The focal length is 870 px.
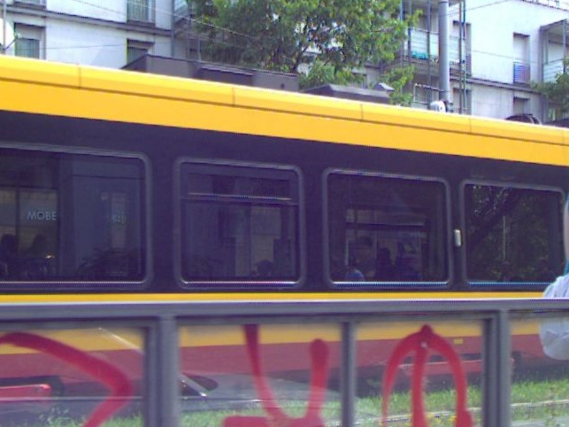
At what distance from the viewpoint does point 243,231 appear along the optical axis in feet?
36.5

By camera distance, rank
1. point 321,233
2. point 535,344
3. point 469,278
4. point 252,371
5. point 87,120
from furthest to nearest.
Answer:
point 469,278
point 321,233
point 87,120
point 535,344
point 252,371

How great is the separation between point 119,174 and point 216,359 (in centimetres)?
323

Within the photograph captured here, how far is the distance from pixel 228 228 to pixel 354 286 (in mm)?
2195

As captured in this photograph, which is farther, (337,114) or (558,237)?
(337,114)

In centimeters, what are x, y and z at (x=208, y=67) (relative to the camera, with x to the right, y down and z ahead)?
(-83, -150, 946)

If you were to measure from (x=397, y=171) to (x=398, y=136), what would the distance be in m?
0.38

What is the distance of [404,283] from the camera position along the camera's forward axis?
33.1 ft

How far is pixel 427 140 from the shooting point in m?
10.5

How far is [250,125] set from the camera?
30.1 feet

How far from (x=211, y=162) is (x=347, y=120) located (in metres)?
1.84

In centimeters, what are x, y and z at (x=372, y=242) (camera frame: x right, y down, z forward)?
(102, 33, 1026)

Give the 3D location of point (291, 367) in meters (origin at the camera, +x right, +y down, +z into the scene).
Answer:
(0.02, 0.41, 2.37)

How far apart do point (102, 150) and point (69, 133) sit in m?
0.36

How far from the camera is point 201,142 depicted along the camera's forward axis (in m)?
8.90

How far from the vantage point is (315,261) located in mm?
9456

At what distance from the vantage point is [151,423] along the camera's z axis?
311 inches

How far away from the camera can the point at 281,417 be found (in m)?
8.35

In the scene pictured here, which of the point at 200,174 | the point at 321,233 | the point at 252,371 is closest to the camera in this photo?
the point at 252,371

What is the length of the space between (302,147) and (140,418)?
3.35 m

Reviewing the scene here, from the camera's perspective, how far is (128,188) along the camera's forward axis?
1016 centimetres

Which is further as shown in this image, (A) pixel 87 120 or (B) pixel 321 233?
(B) pixel 321 233
